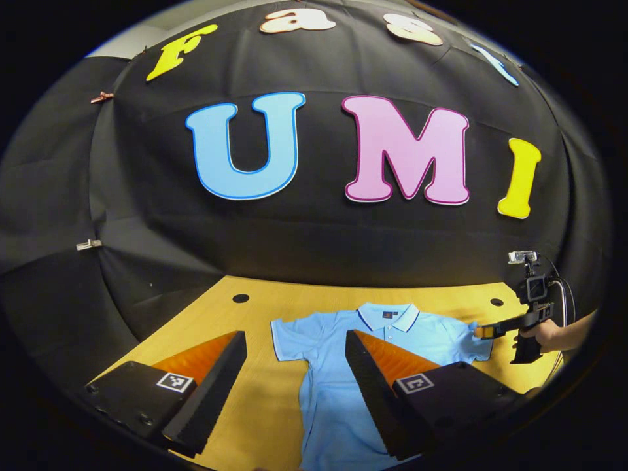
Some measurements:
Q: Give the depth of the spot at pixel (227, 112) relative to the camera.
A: 432 millimetres
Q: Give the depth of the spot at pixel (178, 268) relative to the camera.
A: 623 millimetres
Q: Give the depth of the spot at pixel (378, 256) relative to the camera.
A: 563 millimetres
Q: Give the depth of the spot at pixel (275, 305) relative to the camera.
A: 551 millimetres
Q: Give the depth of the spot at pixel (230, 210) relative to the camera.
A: 545 millimetres
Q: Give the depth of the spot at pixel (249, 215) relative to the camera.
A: 548 millimetres
